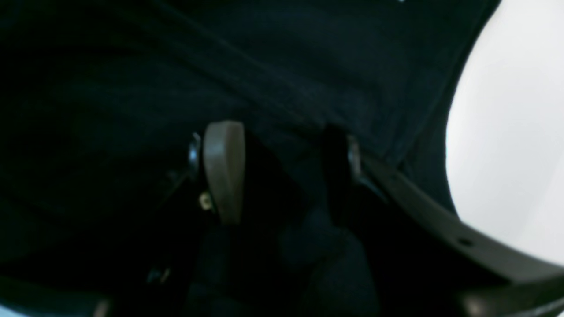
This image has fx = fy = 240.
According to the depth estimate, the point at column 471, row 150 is 14 centimetres from the camera.
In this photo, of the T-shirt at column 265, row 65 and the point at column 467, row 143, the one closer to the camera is the T-shirt at column 265, row 65.
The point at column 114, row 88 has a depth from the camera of 11 centimetres.
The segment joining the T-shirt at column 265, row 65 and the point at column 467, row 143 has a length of 12 centimetres.
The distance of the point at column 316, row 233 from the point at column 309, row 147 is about 4 centimetres.
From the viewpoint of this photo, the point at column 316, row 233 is 12 centimetres away.
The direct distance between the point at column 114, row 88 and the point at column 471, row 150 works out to 19 centimetres.
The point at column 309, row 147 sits 12 centimetres from the camera.
